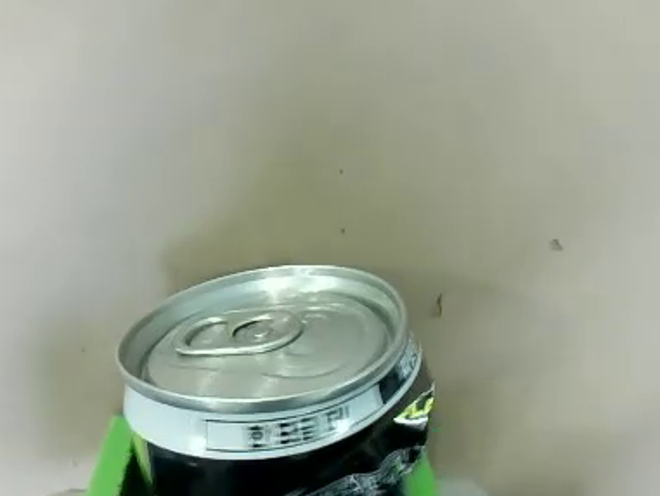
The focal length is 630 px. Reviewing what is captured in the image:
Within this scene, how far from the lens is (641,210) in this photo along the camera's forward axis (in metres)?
0.152

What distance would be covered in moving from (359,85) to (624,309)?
0.095m

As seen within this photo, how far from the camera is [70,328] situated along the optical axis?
13.6cm

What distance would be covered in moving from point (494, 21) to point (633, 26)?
0.039 meters

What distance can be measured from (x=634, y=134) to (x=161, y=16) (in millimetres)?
116

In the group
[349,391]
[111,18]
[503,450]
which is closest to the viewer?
[349,391]

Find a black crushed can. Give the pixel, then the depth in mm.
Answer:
(265, 424), 92 mm

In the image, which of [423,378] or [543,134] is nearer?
[423,378]

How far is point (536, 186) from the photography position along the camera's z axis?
5.71 inches

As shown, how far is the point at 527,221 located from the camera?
147mm

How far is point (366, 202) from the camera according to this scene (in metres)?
0.139

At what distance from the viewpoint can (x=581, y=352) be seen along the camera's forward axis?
0.531ft

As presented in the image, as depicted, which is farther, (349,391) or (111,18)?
(111,18)

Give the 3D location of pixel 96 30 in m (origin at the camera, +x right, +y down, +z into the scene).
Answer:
(-0.047, -0.046, 0.118)

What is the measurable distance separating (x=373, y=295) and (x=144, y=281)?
0.176 feet

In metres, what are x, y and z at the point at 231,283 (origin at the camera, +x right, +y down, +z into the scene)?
(-0.019, 0.007, 0.118)

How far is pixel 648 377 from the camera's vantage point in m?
0.169

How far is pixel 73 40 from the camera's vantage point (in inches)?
4.65
